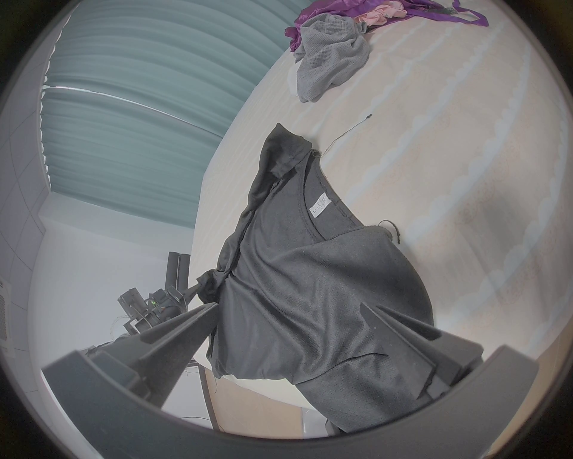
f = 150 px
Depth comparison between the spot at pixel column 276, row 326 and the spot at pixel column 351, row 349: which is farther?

The spot at pixel column 276, row 326.

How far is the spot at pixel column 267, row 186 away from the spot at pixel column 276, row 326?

250 mm.

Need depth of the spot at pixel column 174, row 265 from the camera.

1903 mm.

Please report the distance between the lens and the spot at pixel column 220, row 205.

567 mm.

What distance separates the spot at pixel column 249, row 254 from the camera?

297 mm.

